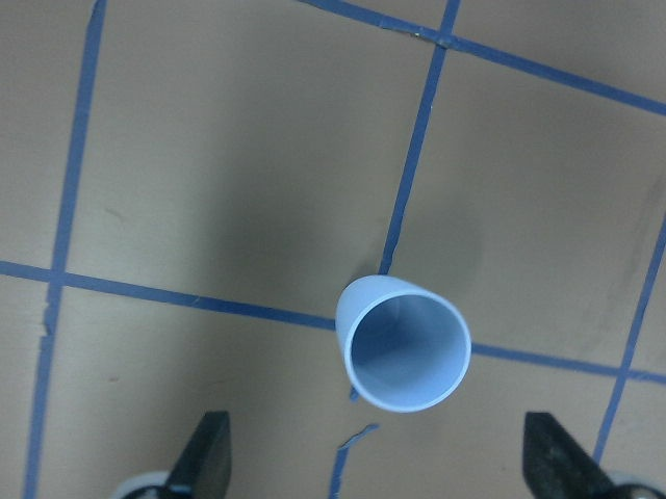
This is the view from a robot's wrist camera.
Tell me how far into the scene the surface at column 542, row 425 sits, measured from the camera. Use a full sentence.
The depth of the surface at column 542, row 425 is 0.134 metres.
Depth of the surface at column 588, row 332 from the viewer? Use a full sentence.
The estimated depth of the surface at column 588, row 332 from the camera is 0.432 metres.
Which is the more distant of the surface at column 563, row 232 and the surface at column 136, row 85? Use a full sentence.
As for the surface at column 563, row 232 and the surface at column 136, row 85, the farther away is the surface at column 563, row 232.
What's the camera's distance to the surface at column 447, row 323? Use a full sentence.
The scene depth at the surface at column 447, row 323 is 0.320 metres.
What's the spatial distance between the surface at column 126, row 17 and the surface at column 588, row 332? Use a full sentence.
The surface at column 588, row 332 lies at a distance from the surface at column 126, row 17 of about 0.450 metres.
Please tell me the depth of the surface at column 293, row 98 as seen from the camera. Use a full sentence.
By my estimate, the surface at column 293, row 98 is 0.360 metres from the camera.
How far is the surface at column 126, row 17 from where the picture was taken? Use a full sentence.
The distance between the camera and the surface at column 126, row 17 comes out to 0.334 metres.
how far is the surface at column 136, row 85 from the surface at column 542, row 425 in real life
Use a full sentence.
The vector from the surface at column 542, row 425 to the surface at column 136, row 85 has a length of 0.332 metres.
